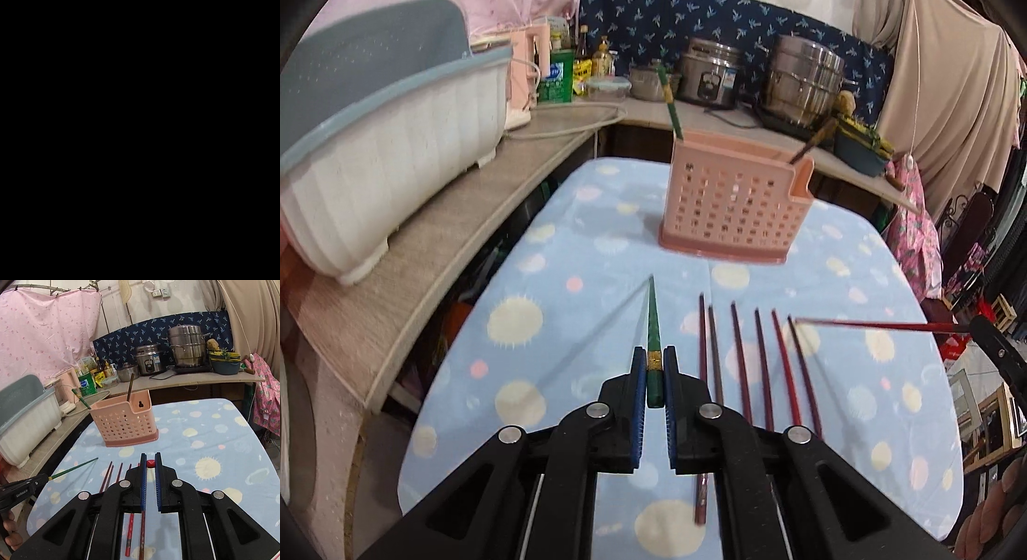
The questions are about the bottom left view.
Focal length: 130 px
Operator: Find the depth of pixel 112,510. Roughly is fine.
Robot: Pixel 112,510 sits about 51 mm away.
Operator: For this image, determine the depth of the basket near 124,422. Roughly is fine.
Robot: Close to 384 mm.
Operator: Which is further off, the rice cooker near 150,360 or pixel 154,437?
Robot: The rice cooker near 150,360 lies farther out.
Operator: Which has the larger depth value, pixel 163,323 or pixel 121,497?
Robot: Pixel 163,323 is further away.
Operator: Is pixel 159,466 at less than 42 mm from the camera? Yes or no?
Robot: no
